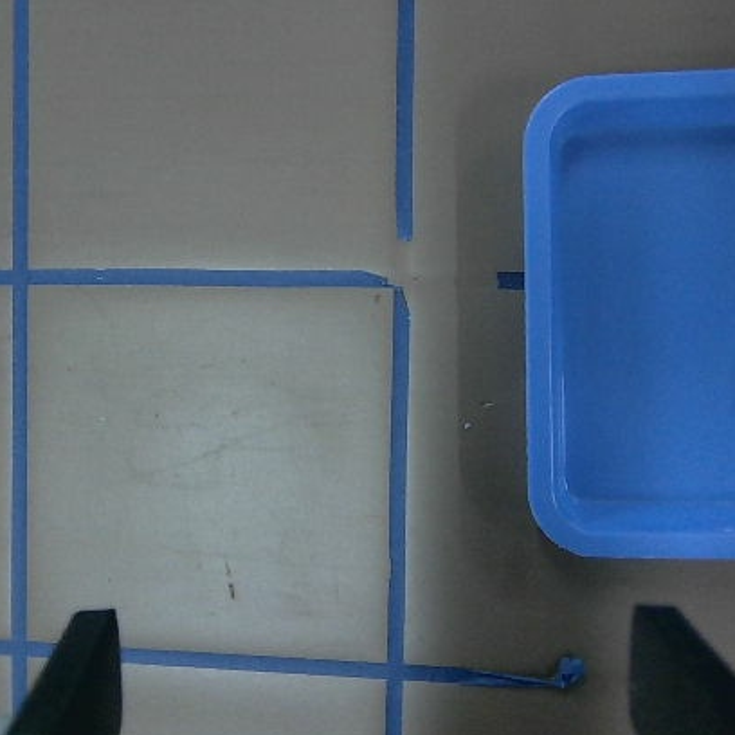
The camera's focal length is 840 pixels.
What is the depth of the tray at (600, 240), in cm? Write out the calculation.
True span ~ 26.5 cm
Edges: (704, 71), (704, 559)
Apparent span = 559 - 71 = 488 px
Distance from the camera = focal length * true span / apparent span = 840 * 26.5 / 488 = 45.6 cm
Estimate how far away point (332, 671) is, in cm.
51.4
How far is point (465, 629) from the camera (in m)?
0.505
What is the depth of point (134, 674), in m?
0.529
